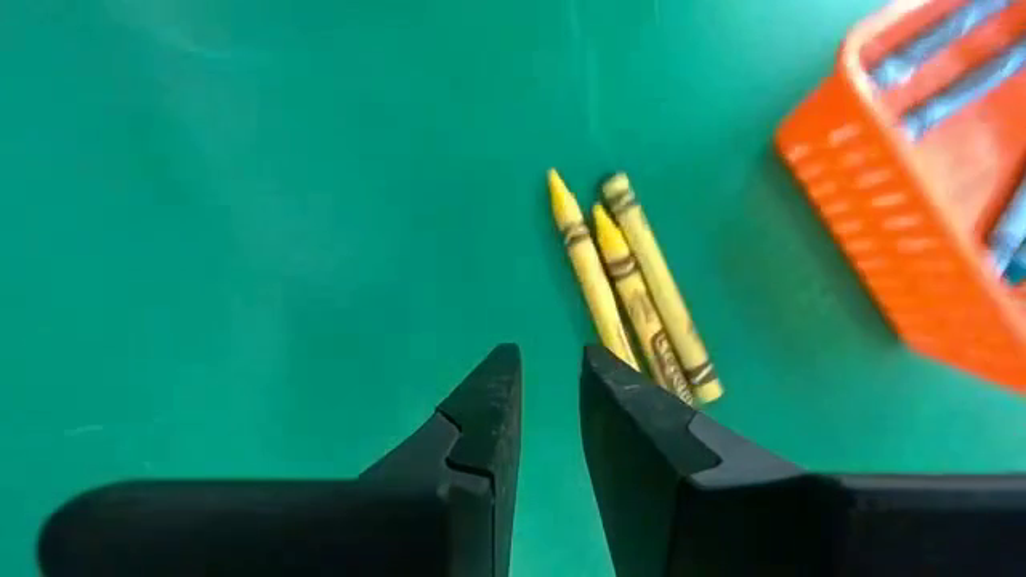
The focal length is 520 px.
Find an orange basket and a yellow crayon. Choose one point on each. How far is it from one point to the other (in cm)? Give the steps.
Orange basket: at (909, 197), depth: about 12.6 cm
Yellow crayon: at (618, 193), depth: about 16.4 cm
Offset in the image plane: about 6.4 cm
Depth offset = 16.4 - 12.6 = 3.8 cm
Total distance = sqrt(offset in the image plane^2 + depth offset^2) = sqrt(6.4^2 + 3.8^2) = 7.4 cm
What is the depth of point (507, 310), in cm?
16.7
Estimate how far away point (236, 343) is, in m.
0.161
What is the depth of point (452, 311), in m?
0.166
